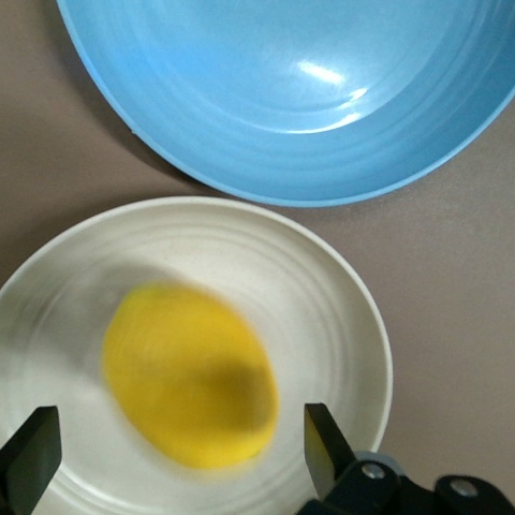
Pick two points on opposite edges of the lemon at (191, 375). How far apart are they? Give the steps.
Real span ≈ 7.8 cm
Edge pixels: (138, 429), (246, 320)
Span in pixels = √((246 - 138)² + (429 - 320)²) = 153 px
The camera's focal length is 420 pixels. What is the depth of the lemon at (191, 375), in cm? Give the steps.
Depth = focal length · real span / span in pixels = 420 · 7.8 / 153 = 21.4 cm
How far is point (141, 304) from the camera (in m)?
0.194
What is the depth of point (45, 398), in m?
0.206
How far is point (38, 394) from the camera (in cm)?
20.4
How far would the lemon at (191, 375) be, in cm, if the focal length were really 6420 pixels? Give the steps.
Depth = focal length · real span / span in pixels = 6420 · 7.8 / 153 = 327.3 cm
